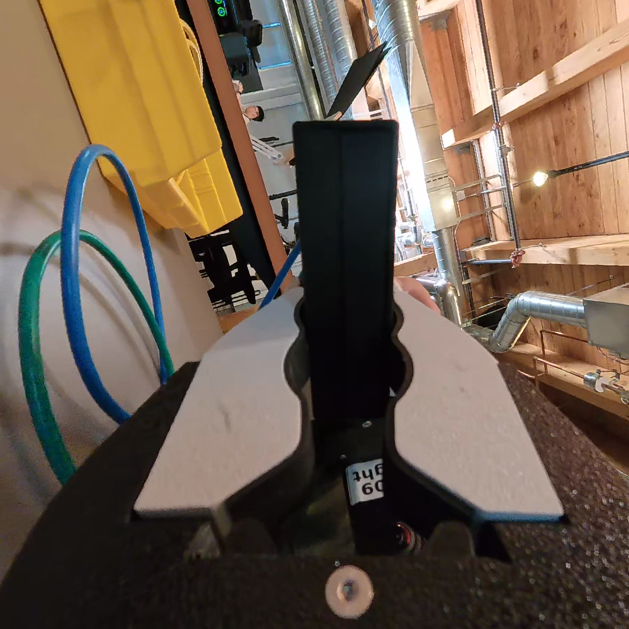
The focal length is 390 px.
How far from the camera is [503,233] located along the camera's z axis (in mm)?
4132

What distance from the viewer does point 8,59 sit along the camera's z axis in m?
0.255

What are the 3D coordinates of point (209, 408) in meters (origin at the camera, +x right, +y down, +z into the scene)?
(-0.021, 0.020, 0.082)

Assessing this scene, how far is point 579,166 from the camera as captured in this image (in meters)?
2.872

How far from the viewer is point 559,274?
3.456 m

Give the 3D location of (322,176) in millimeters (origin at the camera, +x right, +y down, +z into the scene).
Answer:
(3, -32, 93)

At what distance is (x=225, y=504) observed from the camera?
64 mm

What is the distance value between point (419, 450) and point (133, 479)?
50 mm

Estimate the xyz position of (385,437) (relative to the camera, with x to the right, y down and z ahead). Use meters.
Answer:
(0.014, 0.024, 0.073)

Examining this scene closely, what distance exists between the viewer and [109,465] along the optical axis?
0.237 ft

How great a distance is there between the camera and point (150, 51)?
0.348 metres

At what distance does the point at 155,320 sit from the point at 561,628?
317 millimetres

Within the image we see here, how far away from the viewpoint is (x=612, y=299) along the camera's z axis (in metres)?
2.096

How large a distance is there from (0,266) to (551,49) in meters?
3.917

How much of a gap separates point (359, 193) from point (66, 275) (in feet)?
0.431

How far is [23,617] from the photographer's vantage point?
5.3cm

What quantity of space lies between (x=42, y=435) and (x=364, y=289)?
127 mm

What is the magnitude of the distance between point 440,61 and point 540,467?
5068mm
